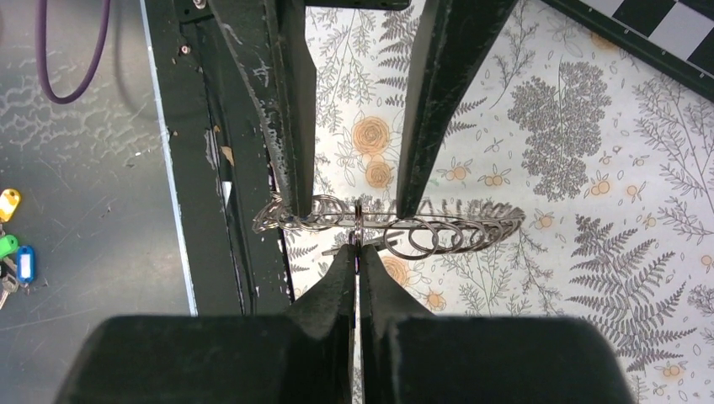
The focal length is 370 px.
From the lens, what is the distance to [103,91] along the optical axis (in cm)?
44.2

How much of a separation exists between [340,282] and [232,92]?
37.0 cm

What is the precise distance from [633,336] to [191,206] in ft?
1.572

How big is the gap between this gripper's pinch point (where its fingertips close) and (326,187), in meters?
0.250

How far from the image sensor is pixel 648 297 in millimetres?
337

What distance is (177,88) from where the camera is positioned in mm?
420

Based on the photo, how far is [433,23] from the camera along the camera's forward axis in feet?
0.283

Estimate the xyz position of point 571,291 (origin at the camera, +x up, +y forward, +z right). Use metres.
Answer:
(-0.083, 0.350, 0.204)

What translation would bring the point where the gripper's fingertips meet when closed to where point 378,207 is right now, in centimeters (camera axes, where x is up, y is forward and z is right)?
(1.7, 23.4, 2.0)

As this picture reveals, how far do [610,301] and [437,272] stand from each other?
0.539ft

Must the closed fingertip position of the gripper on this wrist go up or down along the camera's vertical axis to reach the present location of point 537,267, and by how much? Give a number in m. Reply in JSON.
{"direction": "down", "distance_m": 0.042}

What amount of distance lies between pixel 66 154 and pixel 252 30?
0.507m

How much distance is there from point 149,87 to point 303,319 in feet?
1.499

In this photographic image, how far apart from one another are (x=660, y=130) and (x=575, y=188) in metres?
0.088

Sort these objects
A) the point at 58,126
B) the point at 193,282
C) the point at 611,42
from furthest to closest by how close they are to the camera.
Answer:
the point at 58,126 > the point at 193,282 > the point at 611,42

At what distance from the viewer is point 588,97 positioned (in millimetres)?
339

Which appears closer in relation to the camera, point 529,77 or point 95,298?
point 529,77

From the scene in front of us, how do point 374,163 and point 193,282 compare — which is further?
point 193,282

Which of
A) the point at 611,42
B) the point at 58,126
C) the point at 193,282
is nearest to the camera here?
the point at 611,42

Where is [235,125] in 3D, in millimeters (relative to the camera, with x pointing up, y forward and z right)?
(91, 410, -141)

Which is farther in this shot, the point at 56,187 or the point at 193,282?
the point at 56,187

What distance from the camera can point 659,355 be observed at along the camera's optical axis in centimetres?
33.7

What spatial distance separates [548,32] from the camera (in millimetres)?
343

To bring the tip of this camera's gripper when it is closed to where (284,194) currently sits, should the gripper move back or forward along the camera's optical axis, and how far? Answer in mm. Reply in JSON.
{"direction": "back", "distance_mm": 30}

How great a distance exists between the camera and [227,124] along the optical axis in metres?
0.413

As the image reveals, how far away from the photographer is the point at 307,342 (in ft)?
0.132

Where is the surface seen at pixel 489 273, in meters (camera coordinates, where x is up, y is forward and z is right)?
(-0.068, 0.364, 0.129)
